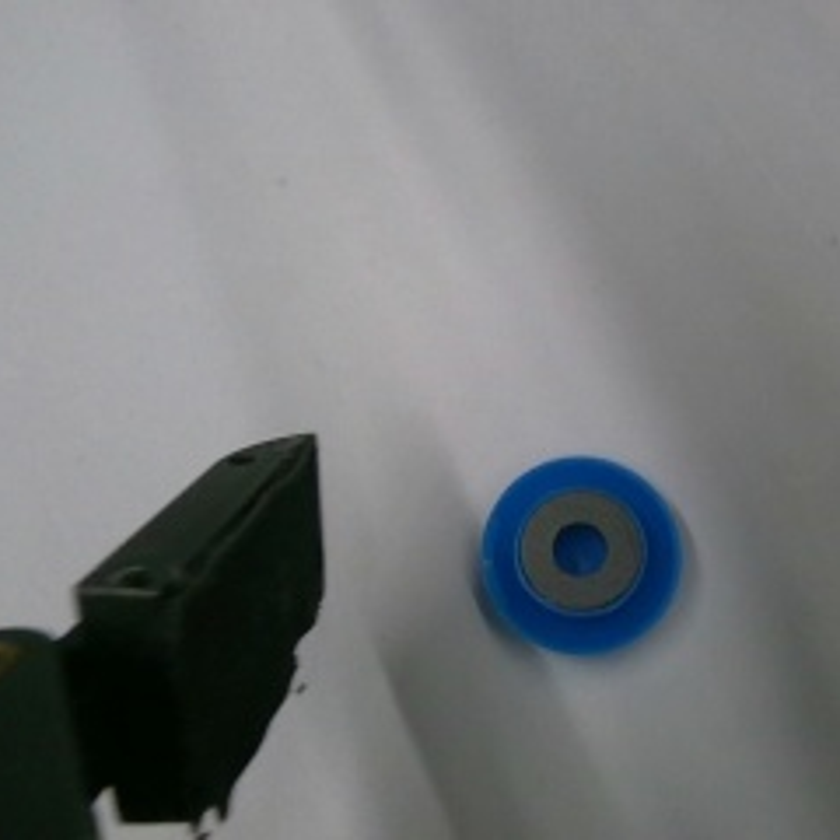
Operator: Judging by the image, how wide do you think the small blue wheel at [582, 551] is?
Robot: 2.9 cm
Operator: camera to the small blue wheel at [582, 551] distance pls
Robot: 11.6 cm
